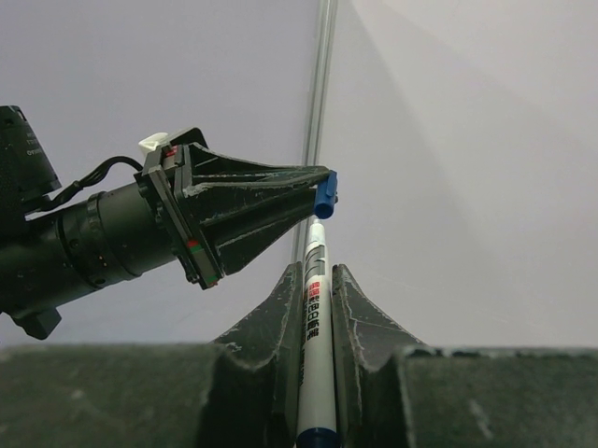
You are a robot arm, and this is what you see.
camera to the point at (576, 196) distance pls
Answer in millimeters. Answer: Roughly 641 millimeters.
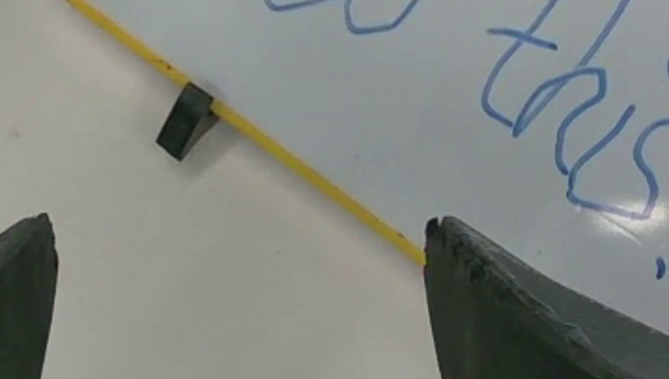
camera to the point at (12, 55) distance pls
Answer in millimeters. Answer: Roughly 351 millimeters.
